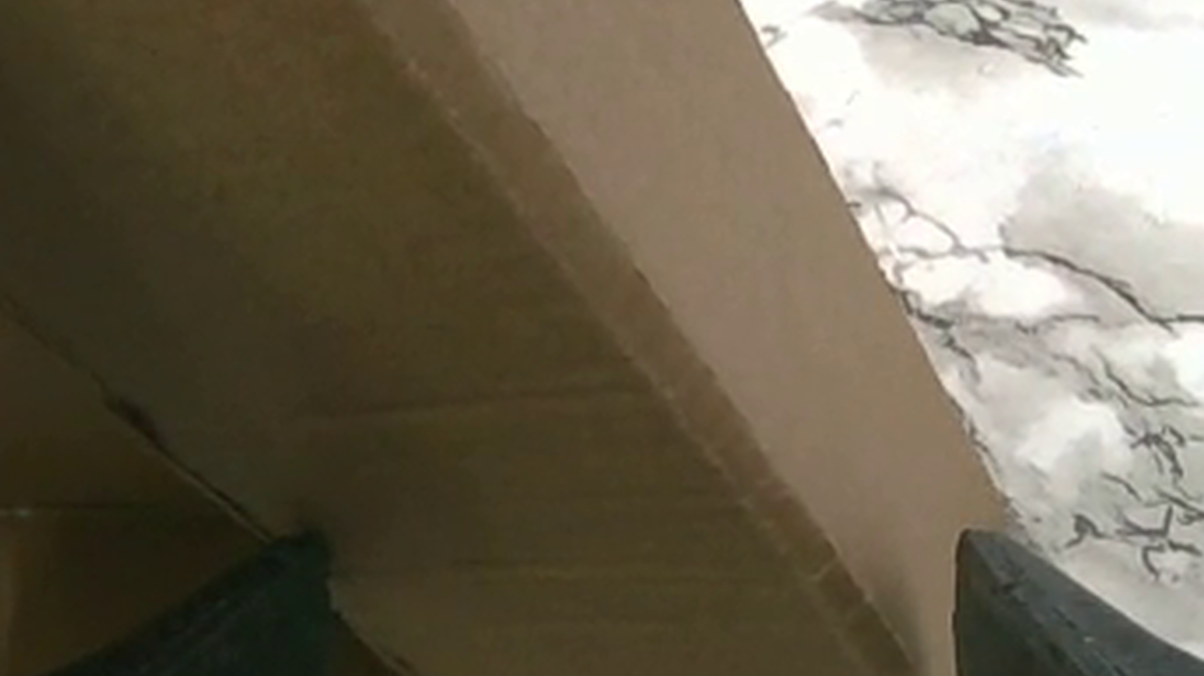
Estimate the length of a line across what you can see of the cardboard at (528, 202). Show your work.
Actual size ≈ 8.0 cm
Opposite edges: (121, 419), (770, 74)
Size in the image = √((770 - 121)² + (419 - 74)²) = 735 px
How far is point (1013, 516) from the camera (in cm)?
22.2
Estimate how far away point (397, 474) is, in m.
0.14
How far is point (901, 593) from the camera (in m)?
0.16
